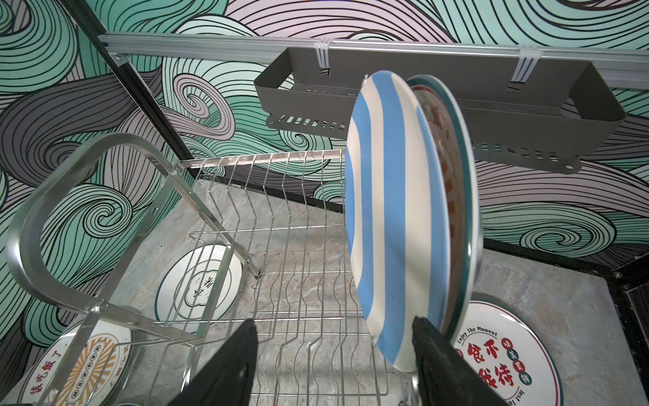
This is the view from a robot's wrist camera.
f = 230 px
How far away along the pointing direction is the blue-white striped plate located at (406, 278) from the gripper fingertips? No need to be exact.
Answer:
About 4 cm.
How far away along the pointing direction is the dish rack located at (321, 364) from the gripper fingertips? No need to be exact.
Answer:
About 20 cm.
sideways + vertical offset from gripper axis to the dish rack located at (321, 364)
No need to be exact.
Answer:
Left by 2 cm, down by 37 cm.
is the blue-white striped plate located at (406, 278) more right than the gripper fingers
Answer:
Yes.
